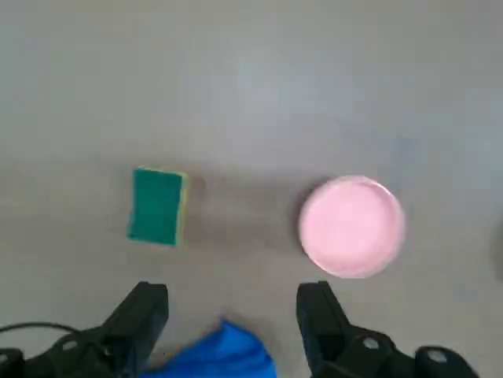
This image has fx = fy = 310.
**Gust hitting the green-topped sponge on its centre-facing side: would it move right or left in the photo?**
left

**A crop window starts centred on the image; to move it farther from the green-topped sponge, should it slide right or left?**
right

